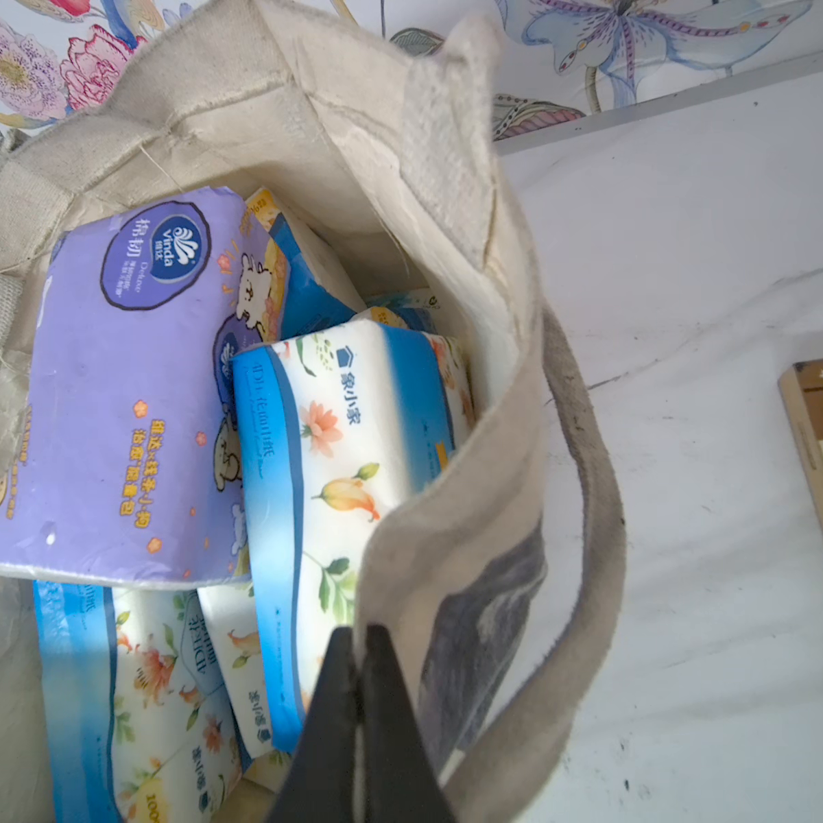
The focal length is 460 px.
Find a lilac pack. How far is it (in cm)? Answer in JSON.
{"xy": [118, 498], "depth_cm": 15.0}
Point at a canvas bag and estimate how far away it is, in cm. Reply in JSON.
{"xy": [269, 95], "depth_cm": 16.6}
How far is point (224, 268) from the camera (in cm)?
17.1
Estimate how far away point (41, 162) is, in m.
0.20
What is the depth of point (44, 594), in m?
0.20
